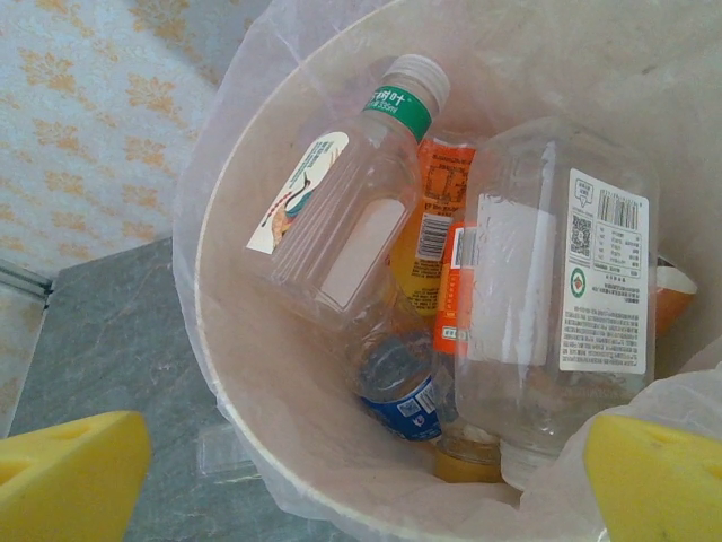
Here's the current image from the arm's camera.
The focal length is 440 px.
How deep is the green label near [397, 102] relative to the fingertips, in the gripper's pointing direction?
About 192 millimetres
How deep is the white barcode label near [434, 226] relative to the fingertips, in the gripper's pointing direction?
About 209 millimetres
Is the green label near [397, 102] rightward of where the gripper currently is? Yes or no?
Yes
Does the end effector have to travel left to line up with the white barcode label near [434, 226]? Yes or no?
No
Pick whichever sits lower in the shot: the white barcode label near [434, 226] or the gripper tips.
The gripper tips
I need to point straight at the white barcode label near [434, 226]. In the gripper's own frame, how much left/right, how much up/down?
46 millimetres to the right, then 32 millimetres down
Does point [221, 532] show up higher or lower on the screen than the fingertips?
Lower
